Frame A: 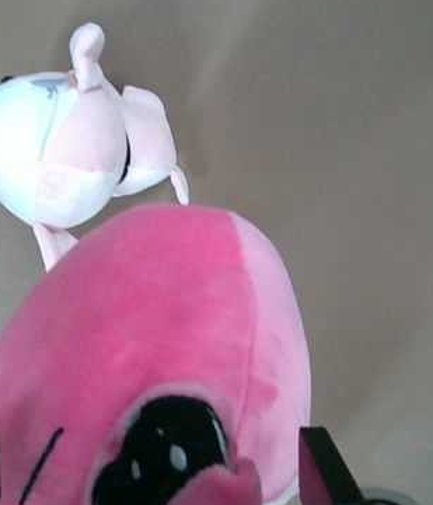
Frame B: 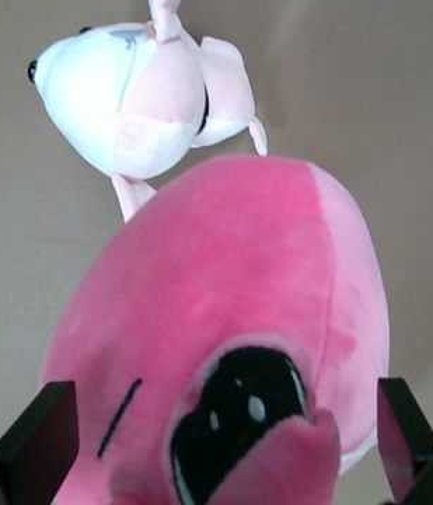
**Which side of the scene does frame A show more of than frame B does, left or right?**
Right.

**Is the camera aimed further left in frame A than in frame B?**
No.

